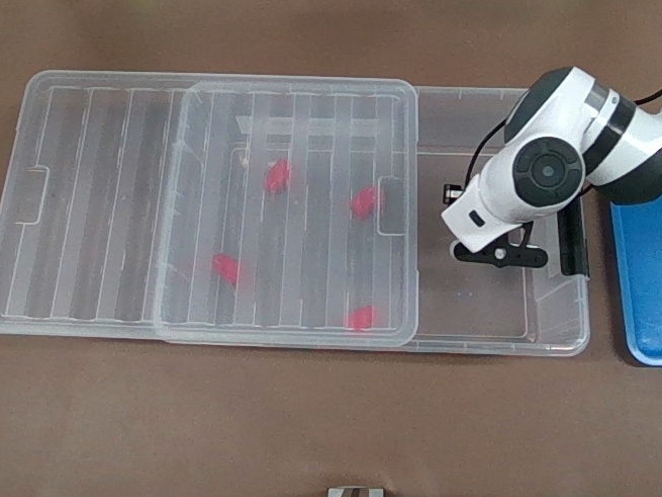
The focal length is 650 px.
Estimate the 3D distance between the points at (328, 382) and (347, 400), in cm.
4.0
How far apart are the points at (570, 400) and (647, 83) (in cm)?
59.3
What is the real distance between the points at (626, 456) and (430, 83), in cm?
69.3
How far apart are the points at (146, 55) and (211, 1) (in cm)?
16.7
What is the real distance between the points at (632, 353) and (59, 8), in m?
1.211
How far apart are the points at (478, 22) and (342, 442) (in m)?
0.796
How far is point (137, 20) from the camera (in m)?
1.277
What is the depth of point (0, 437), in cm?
101.1
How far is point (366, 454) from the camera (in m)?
0.990
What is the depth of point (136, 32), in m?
1.264
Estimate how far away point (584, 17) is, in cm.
125.6
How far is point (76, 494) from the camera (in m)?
0.979
